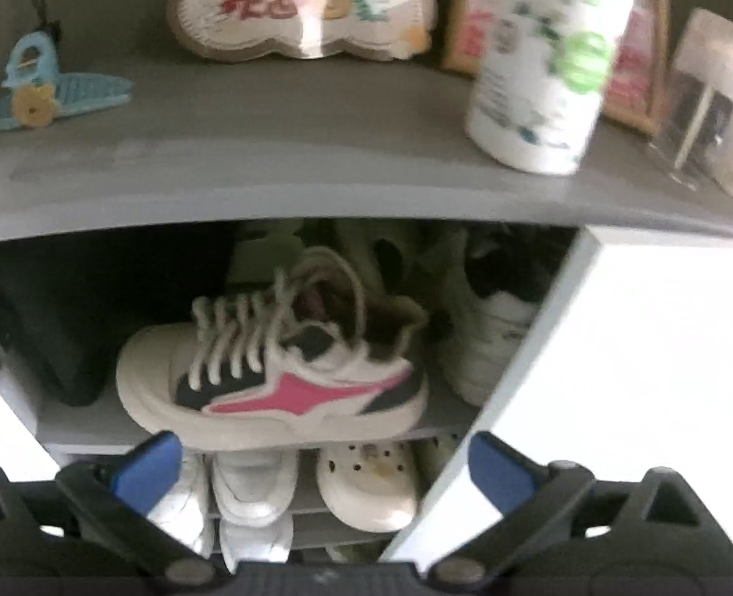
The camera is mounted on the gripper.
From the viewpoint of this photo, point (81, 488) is 0.08 m away.
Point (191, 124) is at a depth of 0.24 m.
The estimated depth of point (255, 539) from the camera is 0.55 m.
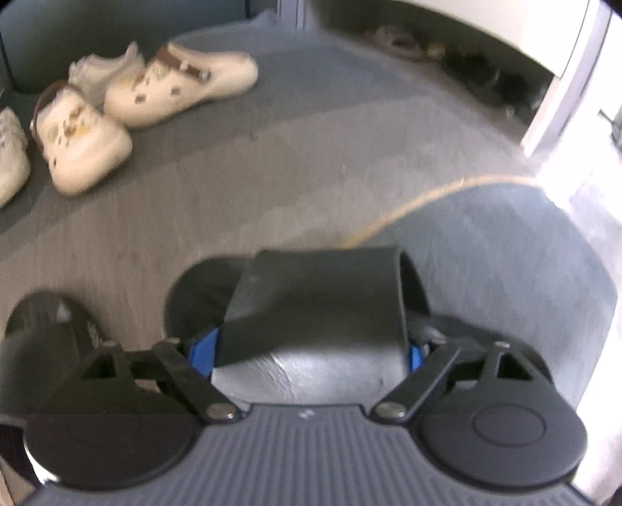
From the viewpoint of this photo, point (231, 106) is 0.38 m away.
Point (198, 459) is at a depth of 0.04 m.
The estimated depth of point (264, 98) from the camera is 0.39 m.
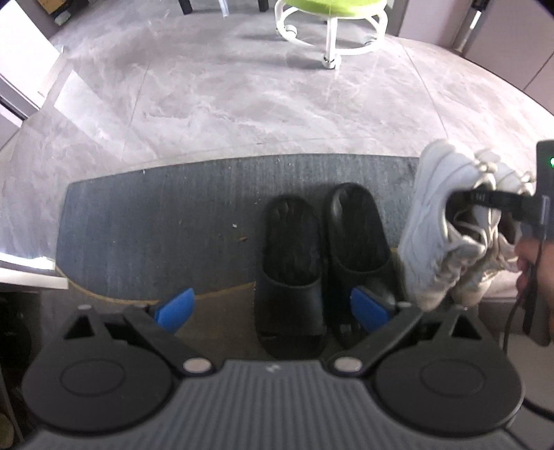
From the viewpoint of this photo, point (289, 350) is 0.34 m away.
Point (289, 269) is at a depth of 0.37 m.
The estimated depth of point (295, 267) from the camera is 0.37 m.
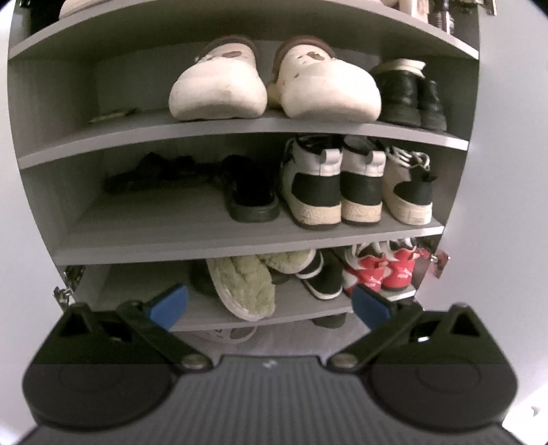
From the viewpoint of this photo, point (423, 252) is 0.51 m away.
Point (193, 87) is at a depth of 0.22 m.
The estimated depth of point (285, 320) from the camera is 0.50 m.
